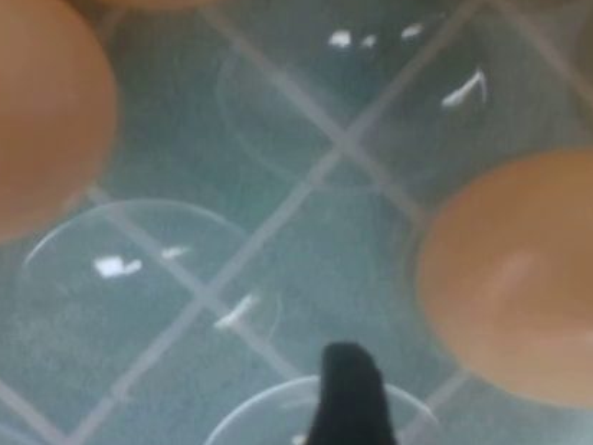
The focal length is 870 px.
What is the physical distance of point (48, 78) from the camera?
0.422 ft

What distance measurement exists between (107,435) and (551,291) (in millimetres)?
88

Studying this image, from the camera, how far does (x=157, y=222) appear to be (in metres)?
0.169

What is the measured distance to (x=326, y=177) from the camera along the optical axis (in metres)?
0.172

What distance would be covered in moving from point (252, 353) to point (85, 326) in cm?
3.4

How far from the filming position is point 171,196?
6.65 inches

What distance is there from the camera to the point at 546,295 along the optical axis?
14.9 centimetres

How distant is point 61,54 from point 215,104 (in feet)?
0.144

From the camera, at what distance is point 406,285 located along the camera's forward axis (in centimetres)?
17.6

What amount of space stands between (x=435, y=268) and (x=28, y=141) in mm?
76

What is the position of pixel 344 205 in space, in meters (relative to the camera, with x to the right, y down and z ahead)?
(0.009, -0.003, 0.173)

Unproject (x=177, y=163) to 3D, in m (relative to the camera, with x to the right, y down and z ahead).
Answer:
(-0.023, -0.012, 0.169)

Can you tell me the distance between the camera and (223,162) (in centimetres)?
17.0

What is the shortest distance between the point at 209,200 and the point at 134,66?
2.9 centimetres

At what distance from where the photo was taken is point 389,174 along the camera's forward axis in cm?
17.4

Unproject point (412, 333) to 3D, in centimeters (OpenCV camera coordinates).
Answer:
(2.3, 2.2, 17.7)

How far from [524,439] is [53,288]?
100 millimetres

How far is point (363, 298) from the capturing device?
175mm
